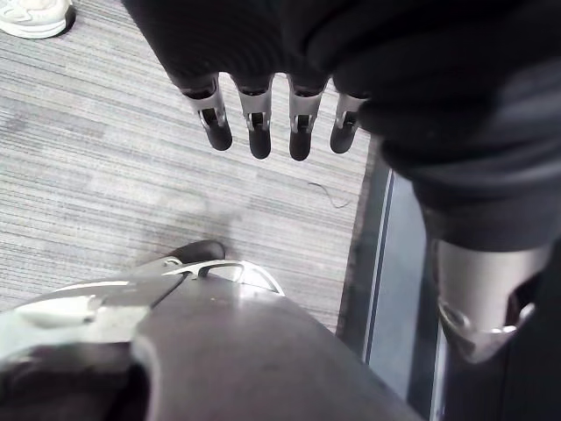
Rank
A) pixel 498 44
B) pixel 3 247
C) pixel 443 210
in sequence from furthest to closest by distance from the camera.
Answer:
pixel 3 247 → pixel 443 210 → pixel 498 44

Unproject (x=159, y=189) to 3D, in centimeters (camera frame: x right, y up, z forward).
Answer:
(-26.7, 6.0, 55.4)

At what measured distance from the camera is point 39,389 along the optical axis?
8.6 centimetres

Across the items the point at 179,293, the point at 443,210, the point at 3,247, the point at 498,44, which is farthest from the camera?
the point at 3,247

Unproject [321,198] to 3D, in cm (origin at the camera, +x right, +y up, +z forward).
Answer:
(7.7, 4.6, 63.1)

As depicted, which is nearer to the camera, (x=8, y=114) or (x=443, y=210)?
(x=443, y=210)

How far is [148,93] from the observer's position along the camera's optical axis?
56.8cm

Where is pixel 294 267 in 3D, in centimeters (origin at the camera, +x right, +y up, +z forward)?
(1.2, -11.0, 59.7)

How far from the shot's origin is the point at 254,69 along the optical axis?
0.089m

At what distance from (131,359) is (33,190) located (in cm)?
63.4

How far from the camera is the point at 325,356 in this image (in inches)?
2.71

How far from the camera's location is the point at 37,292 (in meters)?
0.488

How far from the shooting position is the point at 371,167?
0.669 metres

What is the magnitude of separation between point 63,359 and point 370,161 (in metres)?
0.671

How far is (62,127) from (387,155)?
0.666 meters

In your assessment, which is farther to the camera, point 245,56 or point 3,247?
point 3,247

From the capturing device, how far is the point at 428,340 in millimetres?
541

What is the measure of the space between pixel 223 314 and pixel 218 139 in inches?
5.60

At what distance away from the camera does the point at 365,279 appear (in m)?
0.543

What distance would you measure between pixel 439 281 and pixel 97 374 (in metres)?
0.121

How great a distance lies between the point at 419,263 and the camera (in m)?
0.537

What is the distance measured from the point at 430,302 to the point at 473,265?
0.545m

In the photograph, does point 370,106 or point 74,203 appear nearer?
point 370,106
